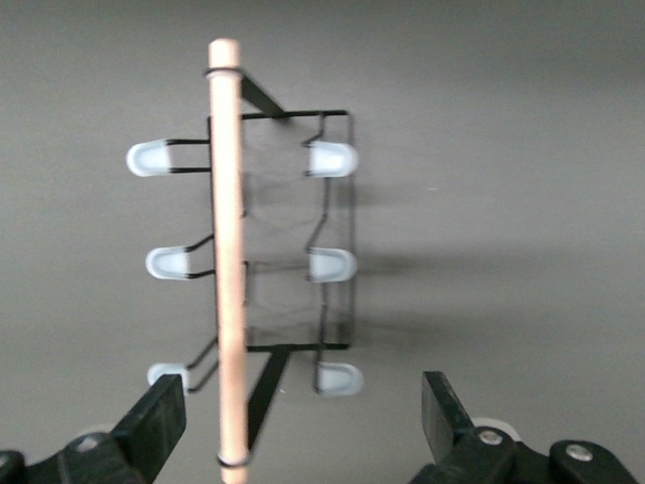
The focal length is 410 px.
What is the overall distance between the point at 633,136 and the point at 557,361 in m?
0.223

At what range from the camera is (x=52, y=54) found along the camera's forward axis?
393mm

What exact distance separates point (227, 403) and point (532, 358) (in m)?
0.310

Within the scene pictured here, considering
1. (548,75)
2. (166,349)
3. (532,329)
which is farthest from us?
(166,349)

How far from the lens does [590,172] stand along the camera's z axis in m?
0.375

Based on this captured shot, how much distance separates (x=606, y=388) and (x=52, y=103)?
1.995 feet

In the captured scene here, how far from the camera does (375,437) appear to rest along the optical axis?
0.423m

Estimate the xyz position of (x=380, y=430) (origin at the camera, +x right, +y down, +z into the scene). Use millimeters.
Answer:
(59, 194, 422)

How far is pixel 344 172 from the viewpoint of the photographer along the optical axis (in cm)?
24.3

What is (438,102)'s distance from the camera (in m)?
0.376

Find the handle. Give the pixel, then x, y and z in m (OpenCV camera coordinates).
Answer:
[229, 261], at (-0.051, 0.011, 0.227)

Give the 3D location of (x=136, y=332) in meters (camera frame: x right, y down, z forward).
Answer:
(-0.190, 0.092, 0.425)

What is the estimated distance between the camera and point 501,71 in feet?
1.211

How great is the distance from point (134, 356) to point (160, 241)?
4.94 inches

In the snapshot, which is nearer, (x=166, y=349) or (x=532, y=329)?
(x=532, y=329)

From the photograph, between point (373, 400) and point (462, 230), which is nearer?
point (462, 230)

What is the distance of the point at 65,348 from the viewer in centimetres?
43.2

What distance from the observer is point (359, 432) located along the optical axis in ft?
1.389
